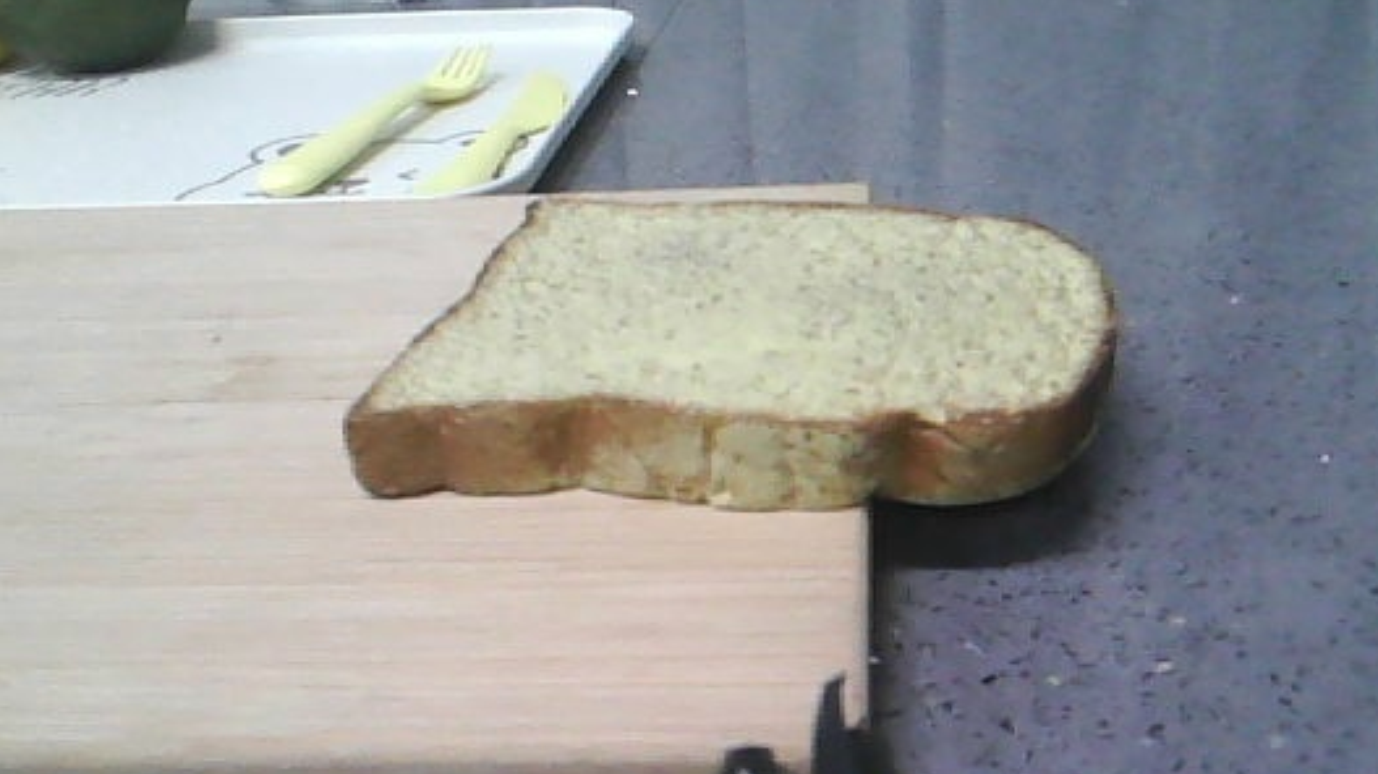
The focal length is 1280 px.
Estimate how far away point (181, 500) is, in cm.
25.2
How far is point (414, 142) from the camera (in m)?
0.483
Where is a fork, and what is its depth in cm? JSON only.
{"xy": [456, 79], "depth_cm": 53.4}
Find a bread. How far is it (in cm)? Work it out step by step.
Location: (722, 354)
Edges: (411, 344), (1109, 366)
Apparent span = sqrt((1109 - 411)^2 + (366 - 344)^2) = 698 px
Real span ≈ 14.1 cm
Depth = focal length * real span / apparent span = 1280 * 14.1 / 698 = 25.9 cm
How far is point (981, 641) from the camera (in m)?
0.229
